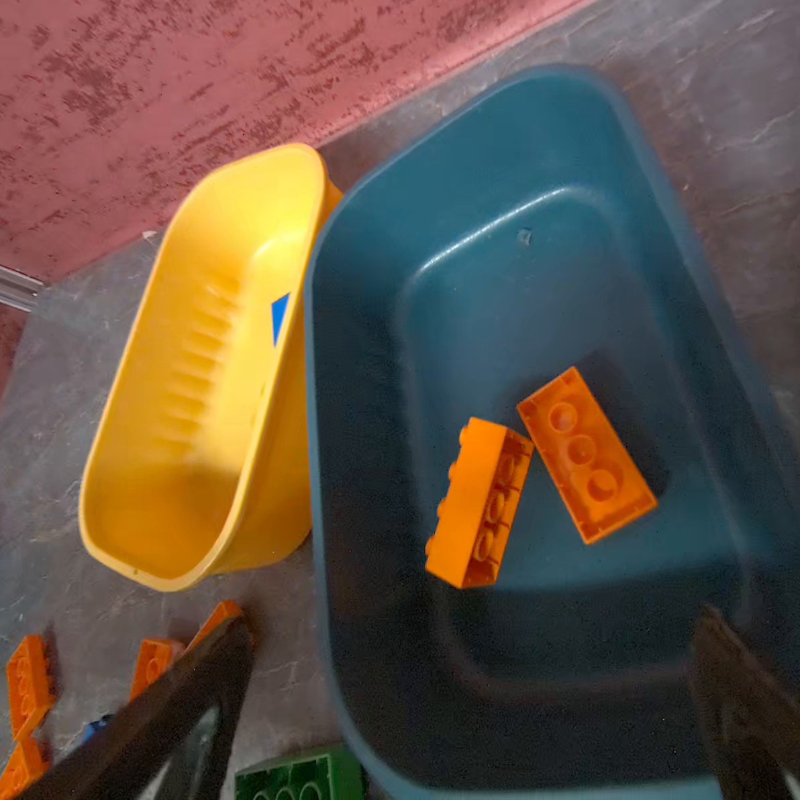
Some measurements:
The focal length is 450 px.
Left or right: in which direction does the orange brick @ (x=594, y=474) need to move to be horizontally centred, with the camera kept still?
left
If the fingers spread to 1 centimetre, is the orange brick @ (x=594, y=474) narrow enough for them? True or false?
false
